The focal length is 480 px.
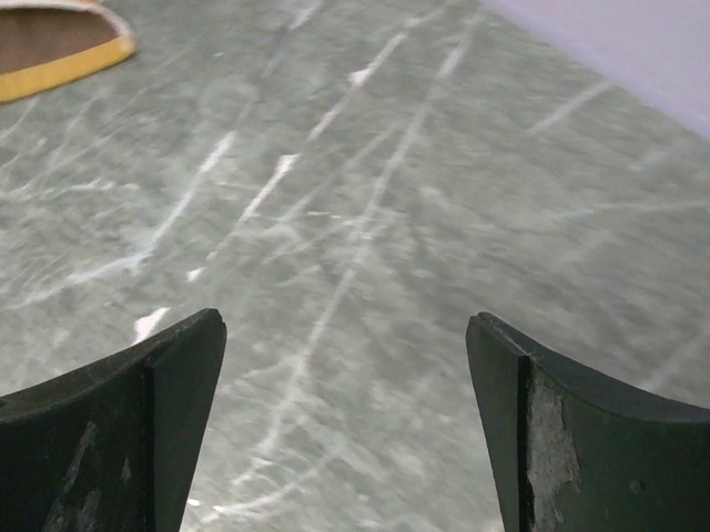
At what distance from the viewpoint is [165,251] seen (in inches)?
10.94

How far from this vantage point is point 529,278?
0.874 feet

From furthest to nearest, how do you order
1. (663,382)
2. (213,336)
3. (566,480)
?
(663,382) → (213,336) → (566,480)

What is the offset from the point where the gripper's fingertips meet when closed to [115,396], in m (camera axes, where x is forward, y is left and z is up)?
(-0.063, 0.039, -0.005)

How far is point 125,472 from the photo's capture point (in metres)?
0.089

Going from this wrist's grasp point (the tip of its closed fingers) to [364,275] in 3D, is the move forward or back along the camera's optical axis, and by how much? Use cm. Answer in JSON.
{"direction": "forward", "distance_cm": 12.1}

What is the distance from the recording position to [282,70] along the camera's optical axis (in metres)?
0.302

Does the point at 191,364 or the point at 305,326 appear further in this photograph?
the point at 305,326

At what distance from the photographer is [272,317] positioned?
267 mm

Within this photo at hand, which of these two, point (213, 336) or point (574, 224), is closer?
point (213, 336)

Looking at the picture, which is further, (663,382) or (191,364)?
(663,382)

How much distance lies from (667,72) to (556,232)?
0.114 meters

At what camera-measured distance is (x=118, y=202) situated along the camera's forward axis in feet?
0.938

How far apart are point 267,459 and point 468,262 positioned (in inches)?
5.95

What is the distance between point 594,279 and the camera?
265 mm

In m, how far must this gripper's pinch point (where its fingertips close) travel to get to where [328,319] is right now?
0.117

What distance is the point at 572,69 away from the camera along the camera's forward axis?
0.295 metres

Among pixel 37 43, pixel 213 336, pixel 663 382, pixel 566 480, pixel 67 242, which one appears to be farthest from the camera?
pixel 37 43

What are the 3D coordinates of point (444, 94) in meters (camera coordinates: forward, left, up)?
(0.294, -0.055, 0.105)

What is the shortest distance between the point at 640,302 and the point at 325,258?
6.93 inches

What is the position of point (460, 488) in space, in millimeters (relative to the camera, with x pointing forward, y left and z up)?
(243, -54, -113)

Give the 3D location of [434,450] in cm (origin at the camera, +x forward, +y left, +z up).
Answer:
(24.8, -4.1, -9.5)

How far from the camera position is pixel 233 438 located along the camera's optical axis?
0.253 m

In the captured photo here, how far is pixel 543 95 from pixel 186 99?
220 mm

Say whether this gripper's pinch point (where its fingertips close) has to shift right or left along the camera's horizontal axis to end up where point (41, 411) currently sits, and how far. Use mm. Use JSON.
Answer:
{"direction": "left", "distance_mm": 44}

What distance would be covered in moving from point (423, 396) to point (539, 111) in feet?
0.601

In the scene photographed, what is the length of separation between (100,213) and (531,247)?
25.2cm
